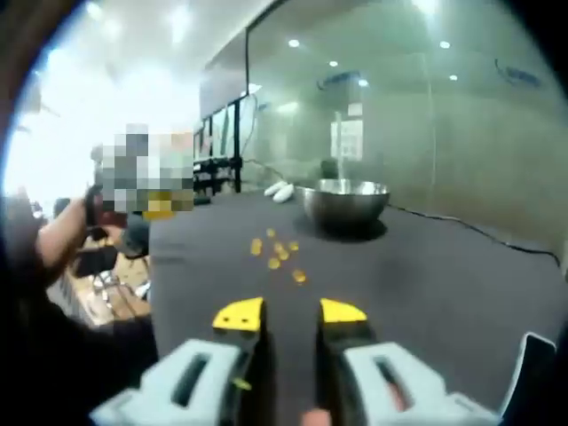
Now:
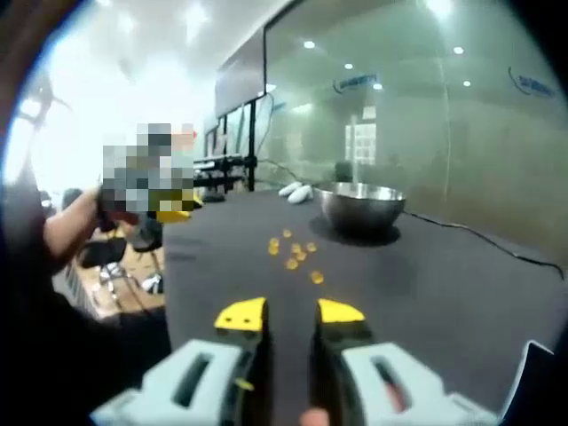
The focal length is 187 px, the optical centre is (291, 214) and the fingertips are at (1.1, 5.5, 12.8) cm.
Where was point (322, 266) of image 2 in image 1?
[306, 264]
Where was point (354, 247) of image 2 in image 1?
[339, 243]
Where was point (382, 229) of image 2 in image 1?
[365, 224]
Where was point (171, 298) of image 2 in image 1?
[158, 302]
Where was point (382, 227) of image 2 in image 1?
[366, 222]
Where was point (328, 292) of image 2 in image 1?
[315, 290]
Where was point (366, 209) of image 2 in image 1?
[351, 205]
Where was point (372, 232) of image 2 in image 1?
[356, 228]
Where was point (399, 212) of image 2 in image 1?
[384, 206]
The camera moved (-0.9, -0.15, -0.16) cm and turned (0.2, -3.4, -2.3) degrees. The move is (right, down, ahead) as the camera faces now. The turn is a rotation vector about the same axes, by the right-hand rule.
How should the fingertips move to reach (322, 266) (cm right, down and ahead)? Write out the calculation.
Match in image 1: (306, 264)
Lens distortion: small
Corrected for the turn = (306, 264) rotated by (-0.2, 3.4, 2.3) degrees = (315, 266)
Shift in x = 315 - 322 = -7 px, too small to triangulate
Estimated depth ~ 25.7 cm
Right of the camera ~ 4.5 cm
Down from the camera ~ 7.4 cm
Offset = (right, down, depth) - fingertips = (4.5, 7.4, 25.7) - (1.1, 5.5, 12.8) = (3.4, 1.9, 12.9) cm
Between the fingers? no
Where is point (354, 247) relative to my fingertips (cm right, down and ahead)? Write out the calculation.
Match in image 1: (339, 243)
Lens distortion: small
Corrected for the turn = (339, 243) rotated by (-0.2, 3.4, 2.3) degrees = (350, 246)
Shift in x = 350 - 354 = -4 px, too small to triangulate
Estimated depth ~ 31.4 cm
Right of the camera ~ 11.1 cm
Down from the camera ~ 5.8 cm
Offset = (right, down, depth) - fingertips = (11.1, 5.8, 31.4) - (1.1, 5.5, 12.8) = (10.0, 0.3, 18.6) cm
Between the fingers? no
